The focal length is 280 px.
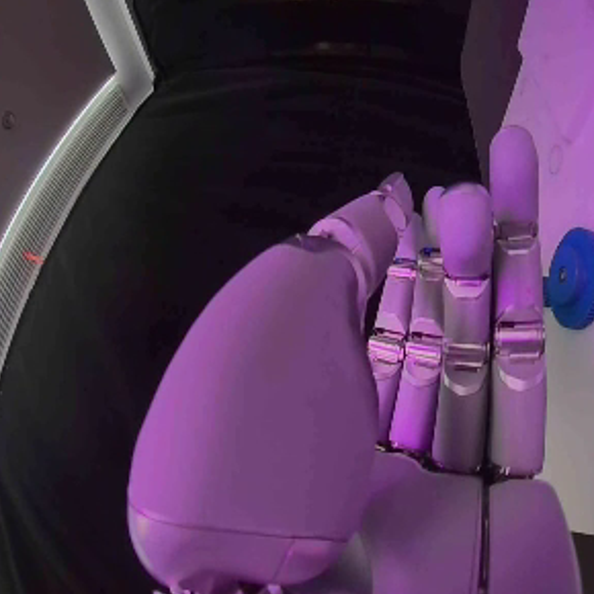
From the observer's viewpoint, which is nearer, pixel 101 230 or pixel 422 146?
pixel 422 146

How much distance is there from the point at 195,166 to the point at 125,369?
2.031 feet

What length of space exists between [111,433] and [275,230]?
28.18 inches

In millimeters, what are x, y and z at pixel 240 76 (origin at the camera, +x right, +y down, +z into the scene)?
(-281, -808, 1117)

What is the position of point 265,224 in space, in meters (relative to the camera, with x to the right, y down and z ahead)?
(-0.093, -0.168, 0.787)

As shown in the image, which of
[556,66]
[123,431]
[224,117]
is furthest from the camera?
[224,117]

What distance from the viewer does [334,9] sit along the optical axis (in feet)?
2.89

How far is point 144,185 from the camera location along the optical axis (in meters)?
1.04

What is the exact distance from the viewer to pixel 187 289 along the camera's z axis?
2.606 ft

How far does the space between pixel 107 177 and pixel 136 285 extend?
2.220 ft

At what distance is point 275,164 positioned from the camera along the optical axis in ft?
2.81

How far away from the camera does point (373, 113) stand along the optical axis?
2.731 ft

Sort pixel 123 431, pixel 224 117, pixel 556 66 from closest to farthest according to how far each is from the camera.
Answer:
pixel 556 66 → pixel 123 431 → pixel 224 117

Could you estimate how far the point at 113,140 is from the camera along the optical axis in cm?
130.1

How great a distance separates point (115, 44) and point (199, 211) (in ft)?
4.19

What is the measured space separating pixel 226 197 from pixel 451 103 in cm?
82.1

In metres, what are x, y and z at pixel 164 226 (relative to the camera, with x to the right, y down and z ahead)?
(-0.469, -0.195, 0.912)

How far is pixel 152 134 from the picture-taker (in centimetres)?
117.1

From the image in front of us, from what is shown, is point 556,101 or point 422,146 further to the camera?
point 422,146

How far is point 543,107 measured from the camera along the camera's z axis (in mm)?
180

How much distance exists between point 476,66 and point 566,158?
45.9 cm

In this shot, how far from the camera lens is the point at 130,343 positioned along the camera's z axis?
2.632ft

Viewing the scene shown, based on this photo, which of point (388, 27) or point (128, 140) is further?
point (128, 140)
